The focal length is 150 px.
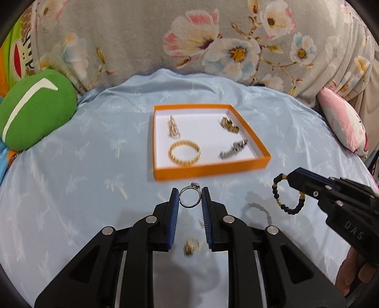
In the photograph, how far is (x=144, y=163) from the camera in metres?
0.249

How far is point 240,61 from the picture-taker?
1.424 ft

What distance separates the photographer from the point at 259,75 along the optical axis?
0.499 m

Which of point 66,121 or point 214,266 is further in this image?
point 66,121

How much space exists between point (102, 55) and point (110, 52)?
1.21 inches

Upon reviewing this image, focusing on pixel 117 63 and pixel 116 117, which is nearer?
pixel 116 117

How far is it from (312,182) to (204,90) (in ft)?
1.327

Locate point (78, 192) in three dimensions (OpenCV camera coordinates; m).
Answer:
(-0.187, 0.064, 0.187)

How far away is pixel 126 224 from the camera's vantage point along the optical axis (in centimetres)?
16.6

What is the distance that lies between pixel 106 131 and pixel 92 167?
0.107 meters

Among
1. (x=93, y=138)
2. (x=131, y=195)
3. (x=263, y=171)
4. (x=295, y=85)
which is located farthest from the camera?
(x=295, y=85)

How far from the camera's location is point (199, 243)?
15.8 centimetres

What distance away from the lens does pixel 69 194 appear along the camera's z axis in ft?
0.591

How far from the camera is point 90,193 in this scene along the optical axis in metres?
0.190

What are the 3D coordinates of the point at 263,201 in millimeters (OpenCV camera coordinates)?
(120, 77, 206)

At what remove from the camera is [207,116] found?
1.234ft
